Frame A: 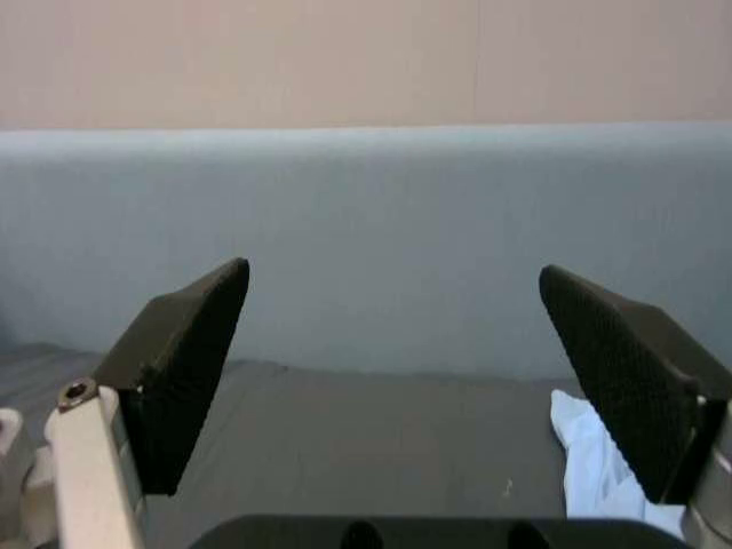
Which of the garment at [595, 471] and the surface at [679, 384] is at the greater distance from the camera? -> the garment at [595, 471]
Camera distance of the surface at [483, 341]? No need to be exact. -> 74 cm
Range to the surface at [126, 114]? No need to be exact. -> 85 cm
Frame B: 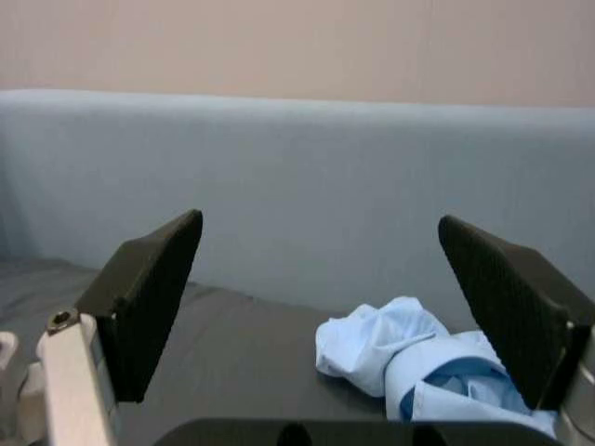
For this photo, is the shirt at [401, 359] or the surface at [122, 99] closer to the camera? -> the shirt at [401, 359]
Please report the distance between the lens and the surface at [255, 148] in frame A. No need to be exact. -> 73 cm
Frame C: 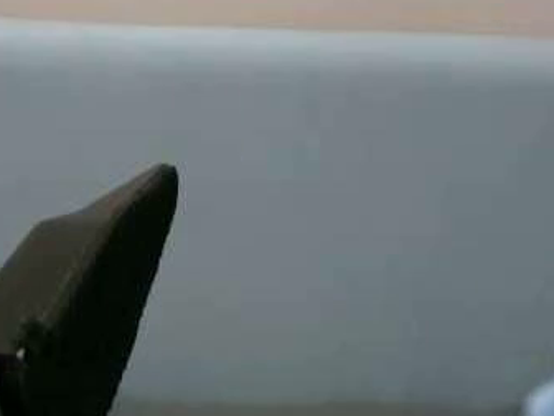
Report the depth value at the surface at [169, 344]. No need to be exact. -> 73 cm
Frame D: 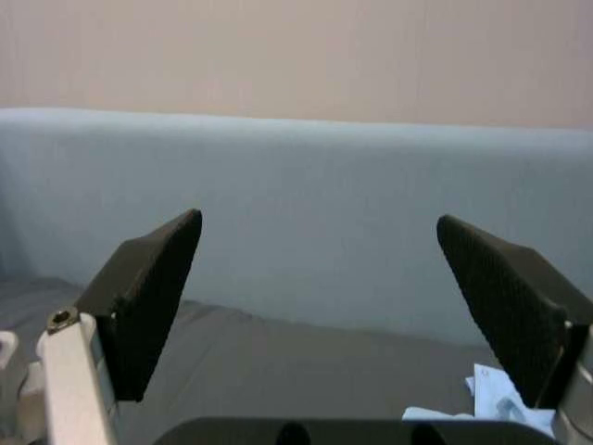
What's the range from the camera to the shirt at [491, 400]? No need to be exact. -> 48 cm
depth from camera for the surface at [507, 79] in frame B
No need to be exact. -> 71 cm
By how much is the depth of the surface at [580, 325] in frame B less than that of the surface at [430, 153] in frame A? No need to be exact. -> 63 cm
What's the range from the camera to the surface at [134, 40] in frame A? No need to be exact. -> 81 cm
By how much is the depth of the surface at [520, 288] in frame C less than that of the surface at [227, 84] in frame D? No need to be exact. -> 14 cm
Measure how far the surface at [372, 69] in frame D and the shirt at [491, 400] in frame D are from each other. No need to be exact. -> 59 cm
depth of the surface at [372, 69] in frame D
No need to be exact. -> 76 cm
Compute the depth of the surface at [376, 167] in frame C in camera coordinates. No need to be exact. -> 68 cm
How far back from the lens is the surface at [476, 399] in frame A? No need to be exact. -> 67 cm
